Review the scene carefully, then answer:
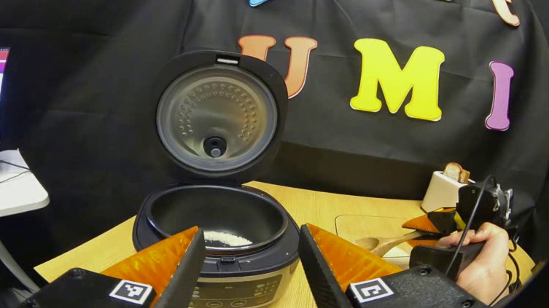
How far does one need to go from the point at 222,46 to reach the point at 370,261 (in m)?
0.953

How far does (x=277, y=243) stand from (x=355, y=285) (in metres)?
0.194

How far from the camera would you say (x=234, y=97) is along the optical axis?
343 mm

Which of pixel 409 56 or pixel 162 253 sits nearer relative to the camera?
pixel 162 253

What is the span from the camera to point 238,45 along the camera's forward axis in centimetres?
83.1

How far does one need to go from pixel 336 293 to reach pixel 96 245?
428 millimetres

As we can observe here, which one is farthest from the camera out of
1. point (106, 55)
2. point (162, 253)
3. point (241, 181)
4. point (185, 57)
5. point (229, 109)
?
point (106, 55)

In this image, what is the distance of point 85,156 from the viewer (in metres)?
0.660

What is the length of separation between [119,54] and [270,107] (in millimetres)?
724

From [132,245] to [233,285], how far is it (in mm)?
265

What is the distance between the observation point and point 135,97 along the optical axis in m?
0.764

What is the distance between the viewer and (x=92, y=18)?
49.3 centimetres

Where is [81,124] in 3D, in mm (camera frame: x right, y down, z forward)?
(-698, -104, 618)

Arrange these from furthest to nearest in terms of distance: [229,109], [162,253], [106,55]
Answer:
[106,55] → [229,109] → [162,253]

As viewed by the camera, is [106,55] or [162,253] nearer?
[162,253]

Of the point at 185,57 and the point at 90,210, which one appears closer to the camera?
the point at 185,57

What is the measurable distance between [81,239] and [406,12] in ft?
5.437

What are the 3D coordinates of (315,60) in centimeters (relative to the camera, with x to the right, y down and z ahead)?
(15.3, -37.6, 75.9)

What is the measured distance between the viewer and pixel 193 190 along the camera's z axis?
1.142 ft

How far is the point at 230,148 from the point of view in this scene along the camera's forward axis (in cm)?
38.3

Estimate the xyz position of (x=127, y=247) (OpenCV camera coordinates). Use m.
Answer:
(-0.258, 0.202, 0.324)

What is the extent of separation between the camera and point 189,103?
326 millimetres

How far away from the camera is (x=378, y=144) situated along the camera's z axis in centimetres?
74.1
